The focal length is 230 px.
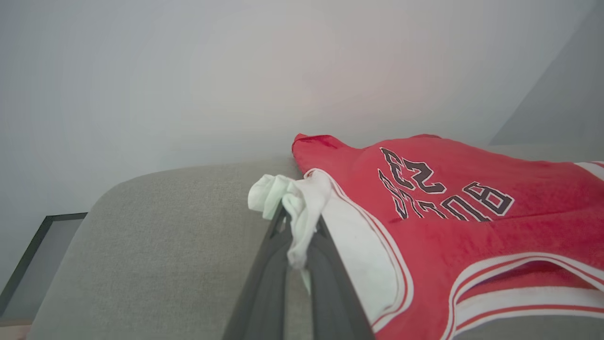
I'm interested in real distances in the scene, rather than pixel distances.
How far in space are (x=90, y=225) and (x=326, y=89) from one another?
1.466 ft

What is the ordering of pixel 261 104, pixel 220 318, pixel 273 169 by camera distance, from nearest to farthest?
pixel 220 318
pixel 273 169
pixel 261 104

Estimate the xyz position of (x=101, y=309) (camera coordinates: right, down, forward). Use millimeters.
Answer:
(-209, 156, 232)

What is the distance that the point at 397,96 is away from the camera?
0.505m

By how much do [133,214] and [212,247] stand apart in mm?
129

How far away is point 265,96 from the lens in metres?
0.477

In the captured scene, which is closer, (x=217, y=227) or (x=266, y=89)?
(x=217, y=227)

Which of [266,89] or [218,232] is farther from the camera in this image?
[266,89]

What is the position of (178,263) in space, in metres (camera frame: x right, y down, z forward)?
(-0.140, 0.116, 0.262)

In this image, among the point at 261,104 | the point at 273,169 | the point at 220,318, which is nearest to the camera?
the point at 220,318

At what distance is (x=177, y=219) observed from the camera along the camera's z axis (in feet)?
0.987

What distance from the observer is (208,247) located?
0.899ft

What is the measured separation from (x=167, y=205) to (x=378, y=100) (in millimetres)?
448

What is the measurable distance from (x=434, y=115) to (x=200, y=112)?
54.0 centimetres

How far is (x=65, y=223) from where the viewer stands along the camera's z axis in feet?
2.275

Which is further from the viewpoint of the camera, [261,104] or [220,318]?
[261,104]

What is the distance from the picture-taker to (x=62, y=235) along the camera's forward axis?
669 millimetres

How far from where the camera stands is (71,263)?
26.8 centimetres

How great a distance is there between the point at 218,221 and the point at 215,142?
0.302m

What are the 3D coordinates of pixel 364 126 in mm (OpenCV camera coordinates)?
(154, -86, 558)

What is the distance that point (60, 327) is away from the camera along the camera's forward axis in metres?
0.223

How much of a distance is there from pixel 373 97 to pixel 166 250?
1.519 feet

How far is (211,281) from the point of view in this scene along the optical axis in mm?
248
